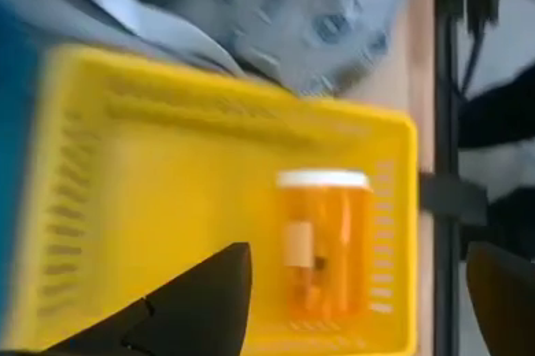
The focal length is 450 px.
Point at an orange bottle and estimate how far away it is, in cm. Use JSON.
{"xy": [320, 248], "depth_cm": 21.1}
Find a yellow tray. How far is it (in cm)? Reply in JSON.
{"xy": [118, 155], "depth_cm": 20.5}
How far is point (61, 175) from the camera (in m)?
0.16
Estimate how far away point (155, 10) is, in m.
0.16
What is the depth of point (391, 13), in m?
0.17
